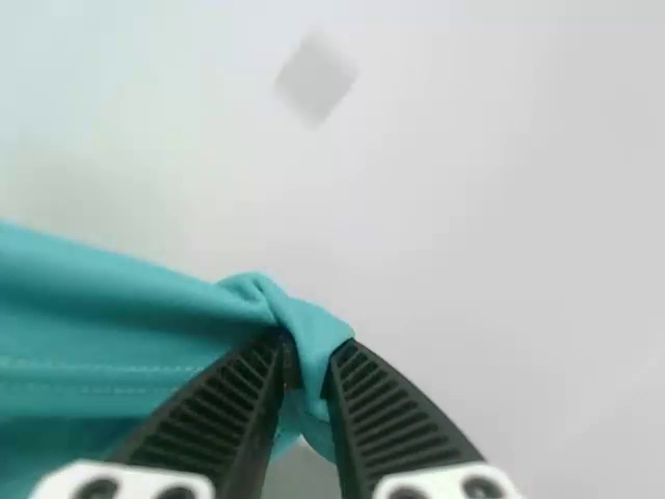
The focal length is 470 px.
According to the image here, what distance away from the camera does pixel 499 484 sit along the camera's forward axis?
0.072m

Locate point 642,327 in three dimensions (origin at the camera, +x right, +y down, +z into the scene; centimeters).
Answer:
(34.4, 9.0, 54.3)

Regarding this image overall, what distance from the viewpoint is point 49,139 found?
44.5 cm

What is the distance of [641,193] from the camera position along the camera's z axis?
465 mm

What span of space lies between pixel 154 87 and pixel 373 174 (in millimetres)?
215

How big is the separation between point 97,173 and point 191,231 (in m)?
0.104

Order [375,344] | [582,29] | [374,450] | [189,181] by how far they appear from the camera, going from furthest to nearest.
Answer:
[375,344] > [189,181] > [582,29] > [374,450]

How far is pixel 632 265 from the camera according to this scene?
0.503m

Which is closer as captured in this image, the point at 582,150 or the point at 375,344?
the point at 582,150

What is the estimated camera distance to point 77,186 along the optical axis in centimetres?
46.7

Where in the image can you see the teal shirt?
[124,334]

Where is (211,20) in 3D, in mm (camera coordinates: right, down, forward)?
(-111, -192, 392)

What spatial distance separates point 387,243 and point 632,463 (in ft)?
1.426

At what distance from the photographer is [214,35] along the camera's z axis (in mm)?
398

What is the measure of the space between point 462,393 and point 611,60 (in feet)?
1.321

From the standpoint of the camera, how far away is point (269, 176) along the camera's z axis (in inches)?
18.20

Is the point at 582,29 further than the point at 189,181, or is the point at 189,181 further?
the point at 189,181

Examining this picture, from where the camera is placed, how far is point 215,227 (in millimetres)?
489
